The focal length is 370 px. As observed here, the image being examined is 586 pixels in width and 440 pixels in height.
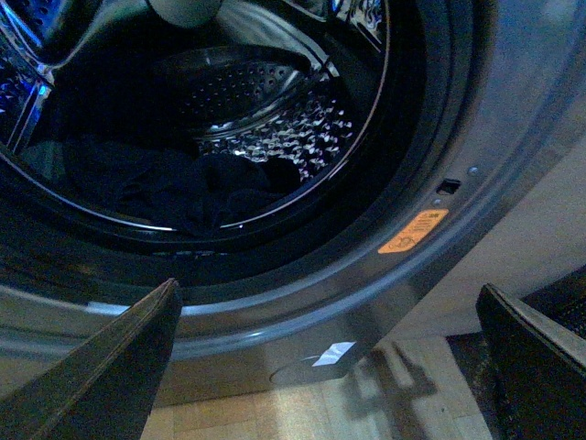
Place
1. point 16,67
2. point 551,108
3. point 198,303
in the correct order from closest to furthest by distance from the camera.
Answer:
point 551,108 → point 198,303 → point 16,67

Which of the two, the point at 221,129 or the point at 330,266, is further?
the point at 221,129

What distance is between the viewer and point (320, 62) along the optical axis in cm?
69.7

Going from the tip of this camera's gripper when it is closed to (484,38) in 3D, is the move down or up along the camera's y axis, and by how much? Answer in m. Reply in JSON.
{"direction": "up", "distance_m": 0.128}

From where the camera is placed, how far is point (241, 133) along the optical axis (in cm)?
73.0

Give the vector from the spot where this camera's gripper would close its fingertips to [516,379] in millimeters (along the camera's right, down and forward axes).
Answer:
(41, 17, -18)

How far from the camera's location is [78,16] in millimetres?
528

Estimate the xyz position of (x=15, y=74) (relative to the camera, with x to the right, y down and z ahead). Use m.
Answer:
(-0.398, -0.216, 0.520)

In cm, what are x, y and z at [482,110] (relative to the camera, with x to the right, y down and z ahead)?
(12.8, -7.8, 24.6)

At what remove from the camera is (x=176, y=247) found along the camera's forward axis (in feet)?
1.24

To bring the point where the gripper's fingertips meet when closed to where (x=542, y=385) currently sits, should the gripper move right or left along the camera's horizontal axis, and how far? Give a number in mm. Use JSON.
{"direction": "right", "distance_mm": 42}

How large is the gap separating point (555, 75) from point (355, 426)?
57.8cm

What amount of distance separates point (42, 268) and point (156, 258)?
0.10m

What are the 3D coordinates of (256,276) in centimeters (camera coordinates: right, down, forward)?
(-3.6, 5.1, 36.6)

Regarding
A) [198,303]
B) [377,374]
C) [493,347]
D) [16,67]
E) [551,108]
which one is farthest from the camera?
[377,374]

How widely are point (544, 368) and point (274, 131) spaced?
691mm

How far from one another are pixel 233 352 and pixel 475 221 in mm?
289

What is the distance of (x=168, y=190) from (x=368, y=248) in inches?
9.08

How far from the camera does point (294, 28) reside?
670 millimetres

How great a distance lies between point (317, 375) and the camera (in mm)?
580

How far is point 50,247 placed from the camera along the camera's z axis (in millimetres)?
291

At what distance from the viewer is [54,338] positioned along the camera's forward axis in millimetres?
322

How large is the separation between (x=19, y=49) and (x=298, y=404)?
2.264 feet

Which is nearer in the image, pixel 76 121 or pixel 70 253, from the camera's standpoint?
pixel 70 253

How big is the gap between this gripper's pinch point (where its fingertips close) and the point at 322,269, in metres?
0.26

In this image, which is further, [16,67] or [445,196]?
[16,67]

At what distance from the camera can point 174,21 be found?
553 millimetres
